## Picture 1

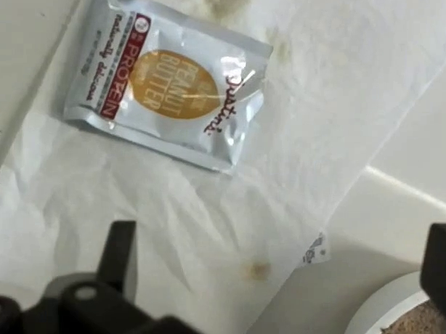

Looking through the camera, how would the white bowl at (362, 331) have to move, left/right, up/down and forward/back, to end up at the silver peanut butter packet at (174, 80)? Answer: left 4.1 inches, up 5.2 inches, back 1.1 inches
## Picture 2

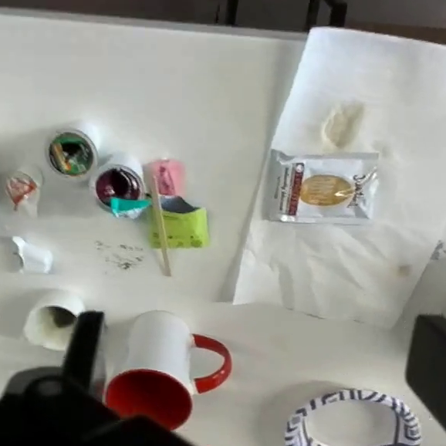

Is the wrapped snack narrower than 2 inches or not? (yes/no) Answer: no
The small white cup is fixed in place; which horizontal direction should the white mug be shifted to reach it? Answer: left
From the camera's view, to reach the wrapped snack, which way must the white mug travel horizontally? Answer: right
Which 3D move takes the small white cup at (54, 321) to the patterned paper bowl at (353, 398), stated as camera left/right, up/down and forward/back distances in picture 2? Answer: right 13.3 inches, down 3.5 inches, forward 0.9 inches
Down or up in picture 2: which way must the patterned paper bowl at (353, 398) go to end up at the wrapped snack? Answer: up
